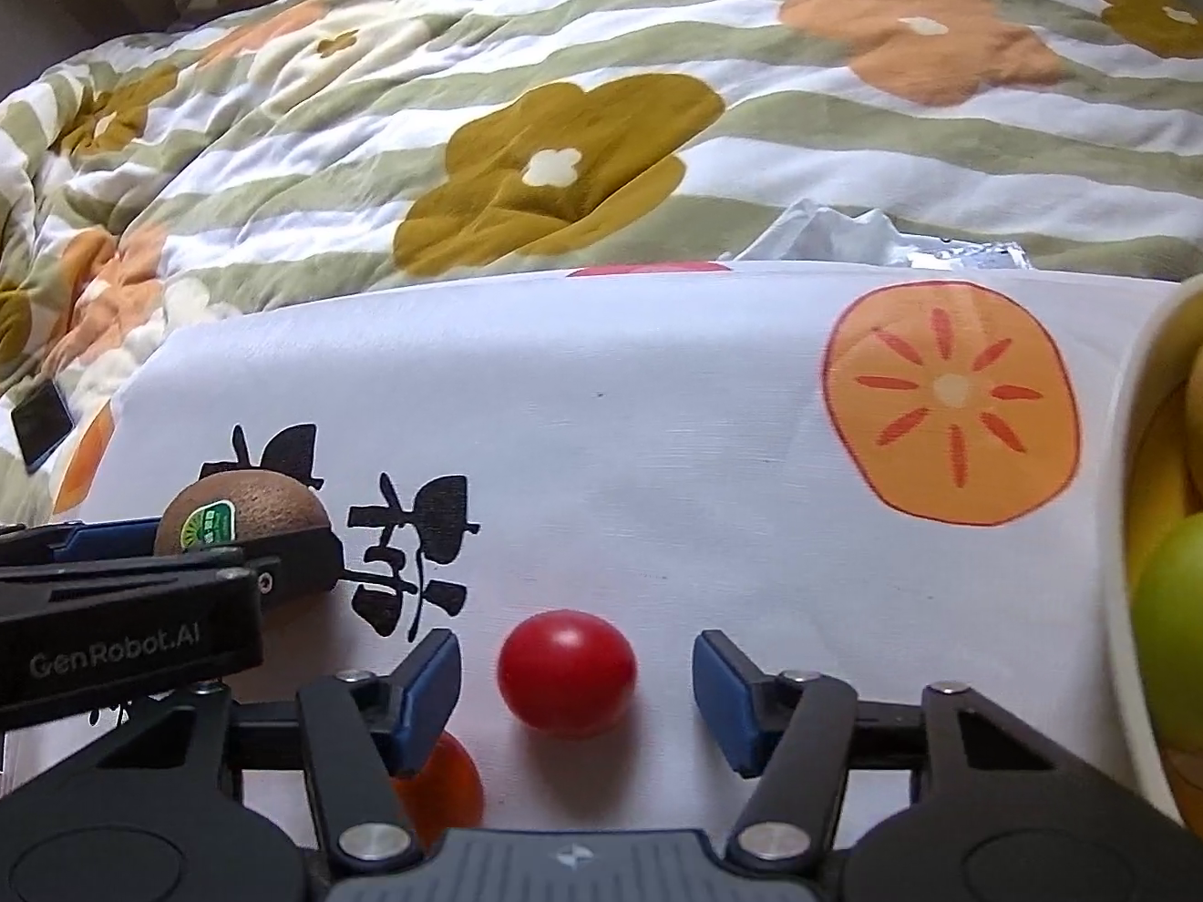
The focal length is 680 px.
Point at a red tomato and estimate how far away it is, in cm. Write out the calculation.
Position in the image: (564, 670)
Edge pixels: (499, 655), (631, 692)
Apparent size = sqrt((631 - 499)^2 + (692 - 655)^2) = 137 px
Actual size ≈ 3.3 cm
Depth = focal length * actual size / apparent size = 680 * 3.3 / 137 = 16.4 cm
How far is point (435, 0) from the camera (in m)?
0.742
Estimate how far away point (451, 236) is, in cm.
54.4
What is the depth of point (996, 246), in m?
0.391
